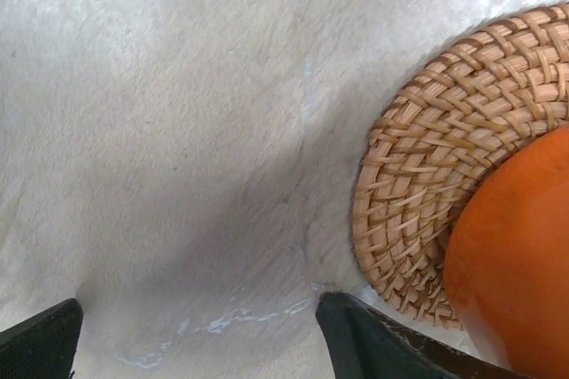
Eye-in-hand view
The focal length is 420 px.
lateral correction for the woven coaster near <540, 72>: right: 9.0 cm
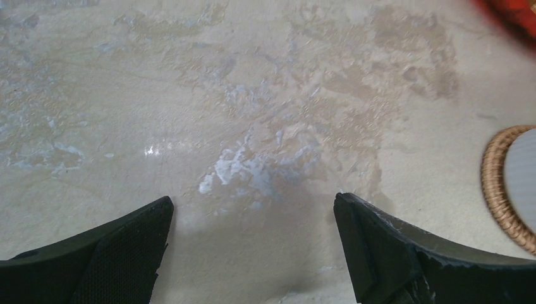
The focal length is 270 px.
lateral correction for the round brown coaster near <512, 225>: right: 17.3 cm
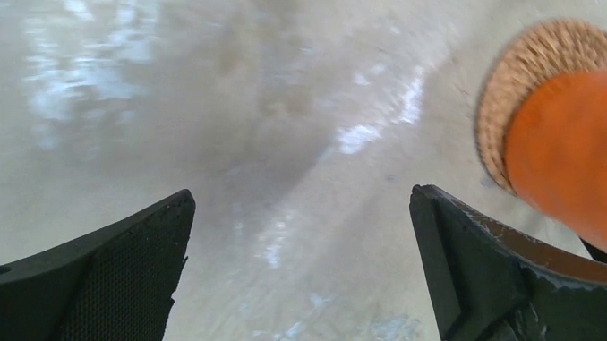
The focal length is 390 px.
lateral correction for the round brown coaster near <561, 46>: right: 14.0 cm
